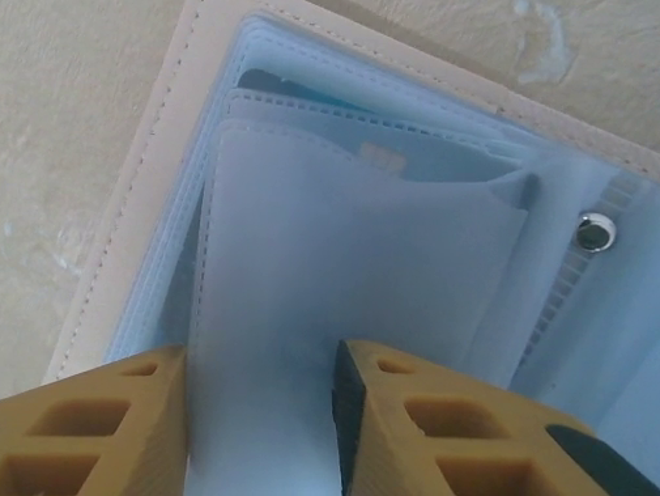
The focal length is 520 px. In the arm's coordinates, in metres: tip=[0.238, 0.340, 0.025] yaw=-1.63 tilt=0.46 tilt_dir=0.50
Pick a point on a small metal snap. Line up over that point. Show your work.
Small metal snap: at (594, 232)
Going straight down, the gripper lands at: (268, 366)
Gap right in the picture ≈ 0.054 m
Gap up in the picture ≈ 0.026 m
Picture right, in the arm's axes = (cos(yaw), sin(yaw)) = (cos(-1.63), sin(-1.63)) = (-0.059, -0.998)
Picture up, in the arm's axes = (-sin(yaw), cos(yaw)) = (0.998, -0.059)
Move = gap right × picture right + gap up × picture up = 0.054 × (-0.059, -0.998) + 0.026 × (0.998, -0.059) = (0.023, -0.055) m
Target = tip + move = (0.238, 0.340) + (0.023, -0.055) = (0.261, 0.285) m
Length of the move = √(0.023² + (-0.055)²) = 0.060 m
Lined up before moving (within 0.02 m)? 0.060 ≥ 0.02, so no
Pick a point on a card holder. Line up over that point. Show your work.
Card holder: at (373, 236)
Going straight down, the gripper lands at: (268, 366)
Gap right in the picture ≈ 0.019 m
Gap up in the picture ≈ 0.024 m
Picture right, in the arm's axes = (cos(yaw), sin(yaw)) = (cos(-1.63), sin(-1.63)) = (-0.059, -0.998)
Picture up, in the arm's axes = (-sin(yaw), cos(yaw)) = (0.998, -0.059)
Move = gap right × picture right + gap up × picture up = 0.019 × (-0.059, -0.998) + 0.024 × (0.998, -0.059) = (0.023, -0.020) m
Target = tip + move = (0.238, 0.340) + (0.023, -0.020) = (0.261, 0.320) m
Length of the move = √(0.023² + (-0.020)²) = 0.030 m
Lined up before moving (within 0.02 m)? 0.030 ≥ 0.02, so no
